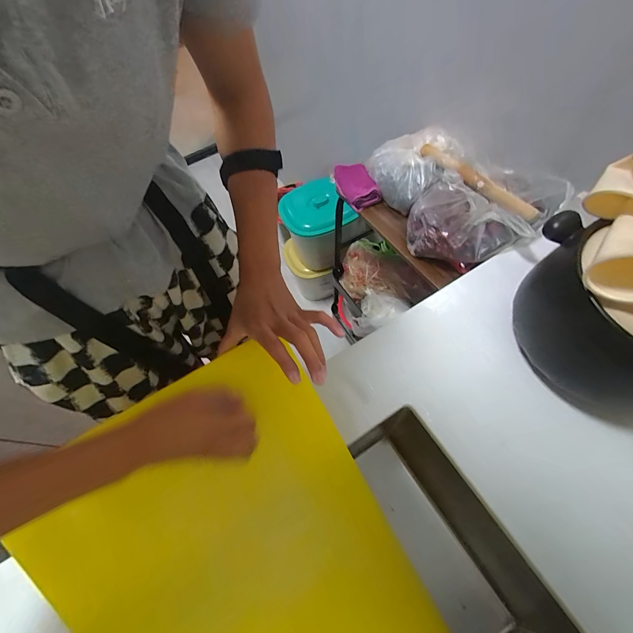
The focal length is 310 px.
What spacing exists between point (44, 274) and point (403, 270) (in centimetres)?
82.1

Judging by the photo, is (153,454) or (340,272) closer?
(153,454)

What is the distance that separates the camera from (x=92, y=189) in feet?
0.73

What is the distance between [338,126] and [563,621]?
1.24 m

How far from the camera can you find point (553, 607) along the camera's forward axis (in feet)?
1.21

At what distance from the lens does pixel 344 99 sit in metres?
1.01

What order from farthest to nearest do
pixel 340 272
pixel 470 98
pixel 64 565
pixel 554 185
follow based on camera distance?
pixel 340 272
pixel 470 98
pixel 554 185
pixel 64 565

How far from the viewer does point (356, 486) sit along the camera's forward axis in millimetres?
424

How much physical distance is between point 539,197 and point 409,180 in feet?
0.76

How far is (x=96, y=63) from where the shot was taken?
16.8 centimetres

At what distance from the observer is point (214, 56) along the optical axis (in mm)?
324

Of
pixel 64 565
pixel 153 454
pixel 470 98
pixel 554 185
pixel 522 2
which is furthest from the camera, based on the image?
pixel 470 98

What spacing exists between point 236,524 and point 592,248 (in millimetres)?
531

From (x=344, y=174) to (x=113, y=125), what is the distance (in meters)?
0.57

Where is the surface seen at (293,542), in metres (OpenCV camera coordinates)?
(-0.031, 0.296, 0.413)

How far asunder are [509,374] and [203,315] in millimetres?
494

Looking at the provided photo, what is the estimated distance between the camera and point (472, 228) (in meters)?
0.57

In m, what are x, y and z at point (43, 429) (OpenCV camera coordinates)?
(-0.722, 0.298, 0.820)

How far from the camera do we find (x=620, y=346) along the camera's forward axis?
0.34 m

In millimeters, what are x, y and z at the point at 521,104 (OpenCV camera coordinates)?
(389, -404, 592)

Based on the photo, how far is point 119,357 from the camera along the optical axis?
433 mm

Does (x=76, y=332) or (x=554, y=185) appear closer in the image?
(x=76, y=332)

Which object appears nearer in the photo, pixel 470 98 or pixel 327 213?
pixel 470 98
